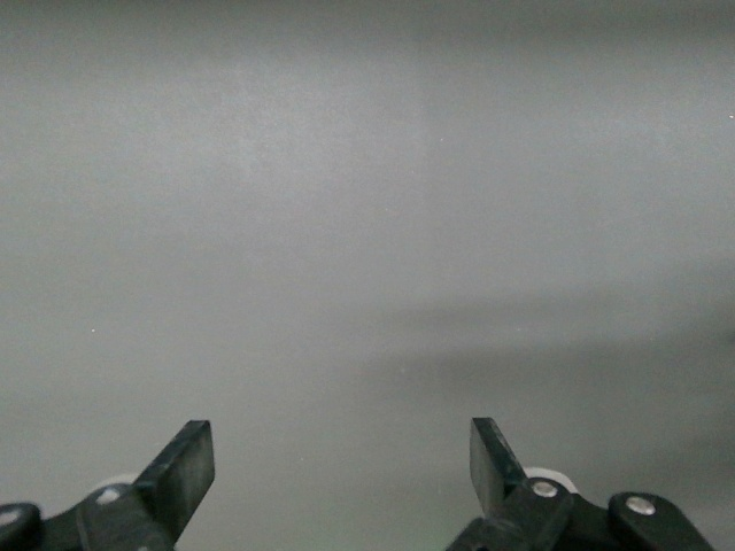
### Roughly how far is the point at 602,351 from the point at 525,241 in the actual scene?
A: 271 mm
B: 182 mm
B

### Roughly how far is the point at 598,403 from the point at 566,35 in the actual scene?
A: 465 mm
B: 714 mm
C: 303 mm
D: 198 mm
A

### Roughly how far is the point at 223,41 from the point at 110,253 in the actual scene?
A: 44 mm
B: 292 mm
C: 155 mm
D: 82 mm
B

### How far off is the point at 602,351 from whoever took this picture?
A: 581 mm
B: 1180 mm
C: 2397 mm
A

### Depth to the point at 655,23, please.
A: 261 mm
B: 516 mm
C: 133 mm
B

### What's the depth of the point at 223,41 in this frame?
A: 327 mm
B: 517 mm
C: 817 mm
B

